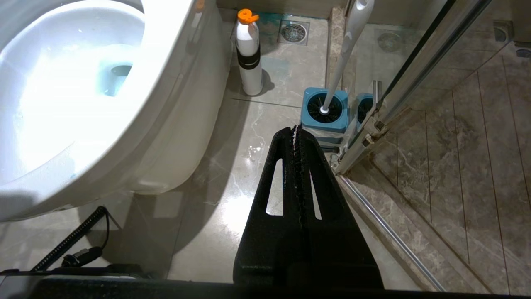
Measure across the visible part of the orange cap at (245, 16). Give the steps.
Physical size ≈ 4.6 cm
Endpoints: (237, 16), (258, 16)
Size in the image = 258 - 237 = 21 px
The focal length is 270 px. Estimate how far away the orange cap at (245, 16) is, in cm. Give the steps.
Depth = focal length × physical size / size in the image = 270 × 4.6 / 21 = 59.1 cm
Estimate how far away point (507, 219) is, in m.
0.671
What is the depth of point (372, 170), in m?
0.695
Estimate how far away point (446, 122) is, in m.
0.766
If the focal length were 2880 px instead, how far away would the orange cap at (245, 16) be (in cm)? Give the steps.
Depth = focal length × physical size / size in the image = 2880 × 4.6 / 21 = 630.9 cm
